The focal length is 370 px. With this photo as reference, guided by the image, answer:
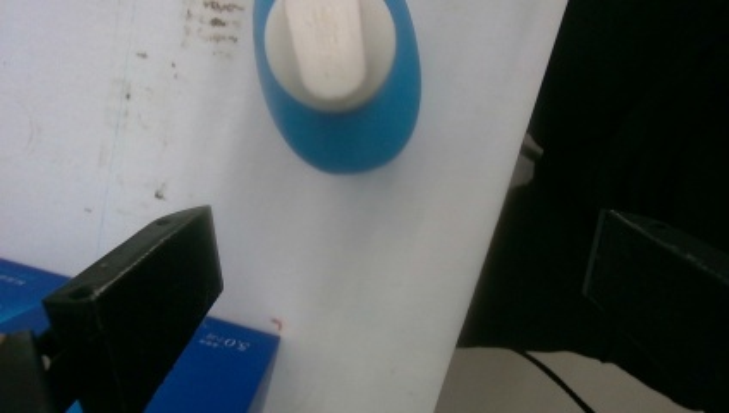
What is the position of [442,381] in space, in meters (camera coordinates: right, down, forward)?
(0.064, 0.144, 0.307)

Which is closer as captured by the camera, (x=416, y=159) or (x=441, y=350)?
(x=416, y=159)

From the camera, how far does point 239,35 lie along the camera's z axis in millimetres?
268

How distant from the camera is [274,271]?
0.962 feet

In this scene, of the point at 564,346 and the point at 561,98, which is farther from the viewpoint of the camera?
the point at 564,346

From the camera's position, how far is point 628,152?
35.2cm

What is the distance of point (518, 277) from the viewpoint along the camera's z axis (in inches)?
15.40

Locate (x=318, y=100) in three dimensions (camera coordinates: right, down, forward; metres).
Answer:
(-0.011, -0.025, 0.088)

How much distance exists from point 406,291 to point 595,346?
0.847ft

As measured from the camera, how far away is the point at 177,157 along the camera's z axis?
0.922 ft

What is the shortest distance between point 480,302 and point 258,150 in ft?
0.905

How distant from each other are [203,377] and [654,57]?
0.448m

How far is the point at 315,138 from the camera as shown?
0.377ft

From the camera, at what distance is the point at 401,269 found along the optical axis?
29.3 cm

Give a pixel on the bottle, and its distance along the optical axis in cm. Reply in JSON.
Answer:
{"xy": [353, 129], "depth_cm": 11.1}

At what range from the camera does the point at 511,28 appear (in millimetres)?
267

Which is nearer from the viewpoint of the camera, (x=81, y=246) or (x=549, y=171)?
(x=81, y=246)

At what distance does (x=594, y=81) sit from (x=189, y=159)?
36.7 cm
